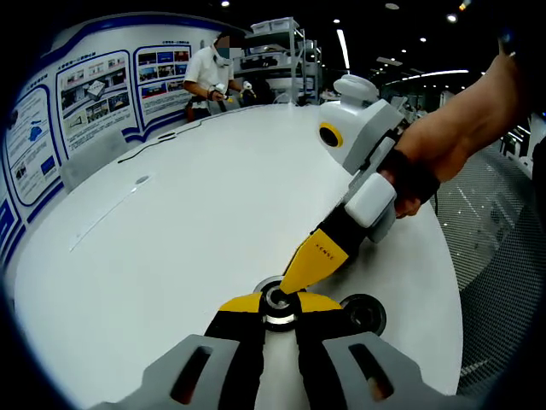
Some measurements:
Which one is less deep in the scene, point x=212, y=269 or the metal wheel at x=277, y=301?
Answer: metal wheel at x=277, y=301
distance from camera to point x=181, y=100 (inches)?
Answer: 76.3
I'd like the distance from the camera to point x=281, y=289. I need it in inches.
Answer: 4.7
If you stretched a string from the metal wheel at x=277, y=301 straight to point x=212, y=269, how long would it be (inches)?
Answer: 3.0
